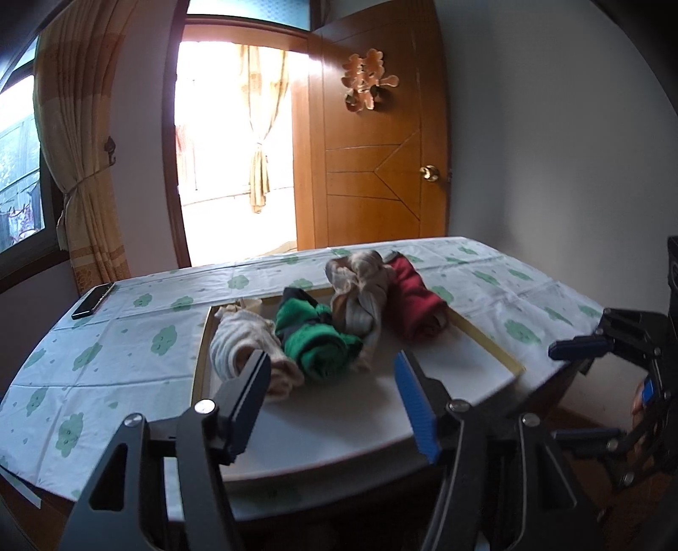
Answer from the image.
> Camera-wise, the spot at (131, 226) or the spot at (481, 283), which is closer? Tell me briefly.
Closer: the spot at (481, 283)
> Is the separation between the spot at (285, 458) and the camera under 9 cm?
no
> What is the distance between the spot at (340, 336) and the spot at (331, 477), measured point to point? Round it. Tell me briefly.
Approximately 10 cm.
